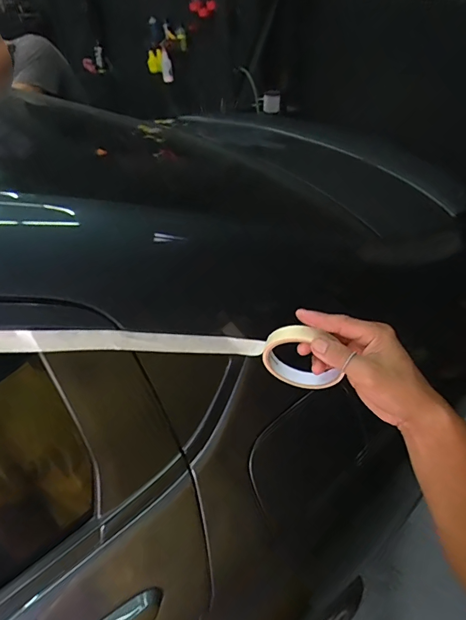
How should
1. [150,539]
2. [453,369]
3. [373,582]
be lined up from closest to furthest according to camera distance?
[150,539]
[373,582]
[453,369]

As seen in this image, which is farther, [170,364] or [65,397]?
[170,364]

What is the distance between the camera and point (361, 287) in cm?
129.5

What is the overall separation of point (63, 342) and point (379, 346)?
0.972 ft

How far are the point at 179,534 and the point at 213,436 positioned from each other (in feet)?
0.82

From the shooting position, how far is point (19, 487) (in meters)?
0.71

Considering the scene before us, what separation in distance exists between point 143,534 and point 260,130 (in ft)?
3.77

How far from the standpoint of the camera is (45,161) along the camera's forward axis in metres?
1.16

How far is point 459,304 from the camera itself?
130.8cm

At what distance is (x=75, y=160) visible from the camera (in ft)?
3.77

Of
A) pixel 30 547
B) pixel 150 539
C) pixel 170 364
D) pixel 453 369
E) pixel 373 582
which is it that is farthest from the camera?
pixel 453 369

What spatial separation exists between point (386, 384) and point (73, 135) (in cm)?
109.5

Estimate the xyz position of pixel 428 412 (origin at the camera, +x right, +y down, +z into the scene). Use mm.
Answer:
(181, 95, 369)

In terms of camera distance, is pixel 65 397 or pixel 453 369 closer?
pixel 65 397

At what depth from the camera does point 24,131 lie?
3.665 feet

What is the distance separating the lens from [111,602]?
0.61 m

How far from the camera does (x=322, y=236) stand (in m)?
1.20

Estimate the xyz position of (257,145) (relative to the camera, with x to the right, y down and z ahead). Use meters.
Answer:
(0.079, -0.540, 1.309)

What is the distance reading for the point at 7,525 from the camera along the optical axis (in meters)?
0.71

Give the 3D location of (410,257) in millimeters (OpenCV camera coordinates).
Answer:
(492, -147, 1106)

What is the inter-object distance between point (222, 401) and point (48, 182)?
3.397ft

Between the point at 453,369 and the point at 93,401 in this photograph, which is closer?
the point at 93,401

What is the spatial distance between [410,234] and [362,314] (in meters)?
0.42
